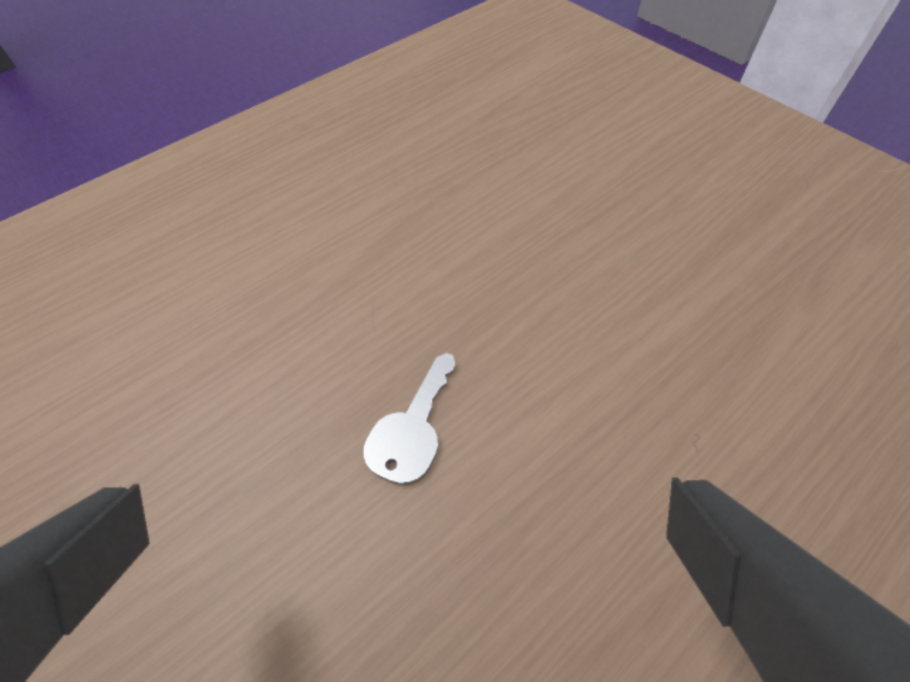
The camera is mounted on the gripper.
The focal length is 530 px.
In the tool frame, the spot at pixel (266, 554) is offset from the fingertips by 44 mm to the left, 37 mm down and 36 mm forward.
Lining my fingers up with the spot at pixel (690, 601) takes a sideways move of 74 mm to the right.
The gap from the gripper tips to the key at (408, 432) is around 61 mm.
Centering the tool tip on the spot at pixel (159, 442) calls for a sideways translation of 85 mm to the left.
The remaining forward travel before the fingers are even with the spot at pixel (690, 601) is 25 mm.
To line the gripper up with the spot at pixel (690, 601) in its own frame, it must move 44 mm down.
Along the gripper's pointing direction, the spot at pixel (159, 442) lies ahead of the fingertips by 62 mm.
